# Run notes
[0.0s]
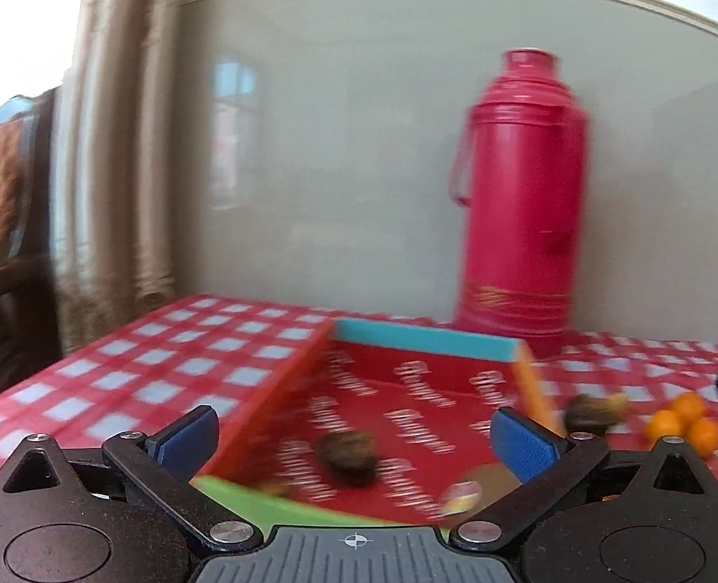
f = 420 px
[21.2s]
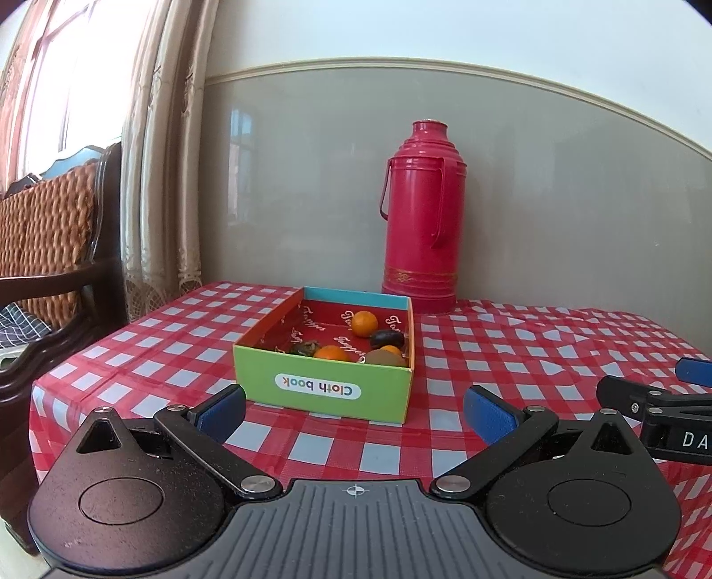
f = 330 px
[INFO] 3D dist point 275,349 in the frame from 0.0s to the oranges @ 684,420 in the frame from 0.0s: 41.1 cm
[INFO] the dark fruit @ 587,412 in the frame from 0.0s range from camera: 28.7 cm
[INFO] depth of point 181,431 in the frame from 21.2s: 7.7 cm
